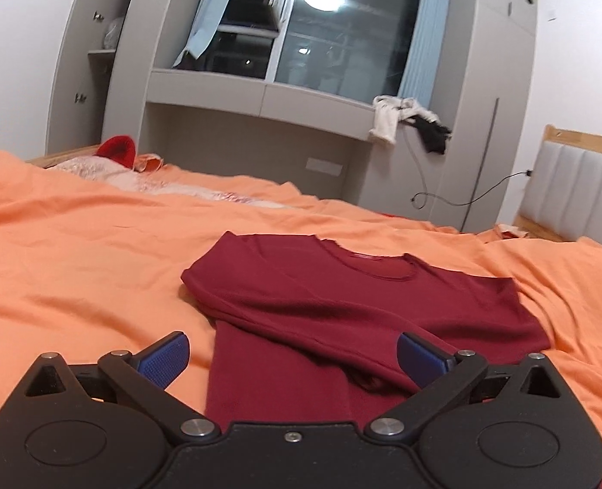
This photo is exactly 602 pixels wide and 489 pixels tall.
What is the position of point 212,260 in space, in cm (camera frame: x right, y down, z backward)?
(-10.4, 1.9, -37.2)

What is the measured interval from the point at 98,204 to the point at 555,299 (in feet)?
2.777

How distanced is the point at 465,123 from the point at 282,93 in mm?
1101

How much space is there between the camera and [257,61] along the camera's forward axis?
2.195 metres

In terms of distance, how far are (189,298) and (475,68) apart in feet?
6.824

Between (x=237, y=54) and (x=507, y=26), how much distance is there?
199.3cm

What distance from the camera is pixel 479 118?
1.669 m

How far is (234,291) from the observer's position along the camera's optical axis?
0.339 meters

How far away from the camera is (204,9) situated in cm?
172.5

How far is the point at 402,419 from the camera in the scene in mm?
62

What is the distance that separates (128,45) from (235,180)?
4.175 feet

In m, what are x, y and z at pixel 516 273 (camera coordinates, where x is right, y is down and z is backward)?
(0.455, 0.057, -0.571)

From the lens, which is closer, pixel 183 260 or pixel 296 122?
pixel 183 260

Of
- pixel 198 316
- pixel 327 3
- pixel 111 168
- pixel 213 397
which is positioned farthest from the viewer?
pixel 327 3

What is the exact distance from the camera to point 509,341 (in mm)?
343

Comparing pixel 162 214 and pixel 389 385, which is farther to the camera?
pixel 162 214

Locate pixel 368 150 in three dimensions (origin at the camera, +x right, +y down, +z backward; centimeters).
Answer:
(39.4, -55.0, -180.7)

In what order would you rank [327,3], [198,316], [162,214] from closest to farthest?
[198,316], [162,214], [327,3]

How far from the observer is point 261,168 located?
224.9cm

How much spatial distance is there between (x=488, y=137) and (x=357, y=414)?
80.32 inches

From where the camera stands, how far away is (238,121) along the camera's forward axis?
2.124 meters

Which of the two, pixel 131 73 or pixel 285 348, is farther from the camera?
pixel 131 73

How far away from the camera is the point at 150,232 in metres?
0.440
